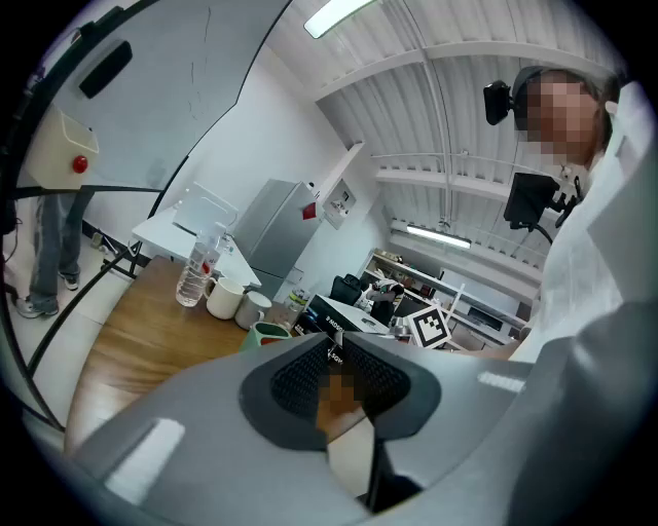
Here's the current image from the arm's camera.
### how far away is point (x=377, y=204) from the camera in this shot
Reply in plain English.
The camera's distance to point (x=377, y=204) comes out to 3.01 m.

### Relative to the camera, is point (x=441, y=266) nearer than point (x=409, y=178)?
no

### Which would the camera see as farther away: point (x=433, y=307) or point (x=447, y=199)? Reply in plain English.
Looking at point (x=433, y=307) and point (x=447, y=199), the one further back is point (x=447, y=199).

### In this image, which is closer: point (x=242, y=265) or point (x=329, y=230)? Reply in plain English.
Of point (x=242, y=265) and point (x=329, y=230), the camera is closer to point (x=242, y=265).

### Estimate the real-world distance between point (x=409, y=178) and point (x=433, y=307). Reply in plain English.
The distance from point (x=409, y=178) to point (x=433, y=307) is 2.59 m.

